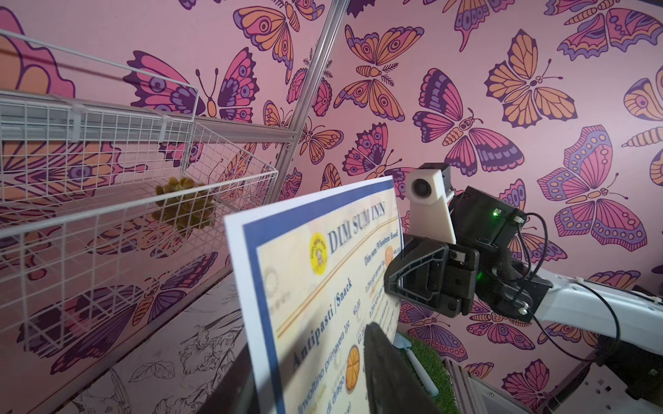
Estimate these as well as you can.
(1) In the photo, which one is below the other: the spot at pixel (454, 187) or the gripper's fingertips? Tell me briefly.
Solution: In the photo, the gripper's fingertips are below the spot at pixel (454, 187).
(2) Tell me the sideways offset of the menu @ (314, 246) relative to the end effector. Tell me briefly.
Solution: Approximately 0.3 cm to the left.
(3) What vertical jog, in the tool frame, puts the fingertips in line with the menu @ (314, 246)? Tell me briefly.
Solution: It's 2.3 cm up in the gripper's frame.
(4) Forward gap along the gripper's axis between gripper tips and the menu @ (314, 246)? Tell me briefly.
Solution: 2.4 cm or so.
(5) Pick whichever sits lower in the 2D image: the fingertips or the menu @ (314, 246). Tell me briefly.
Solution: In the 2D image, the fingertips appear lower than the menu @ (314, 246).
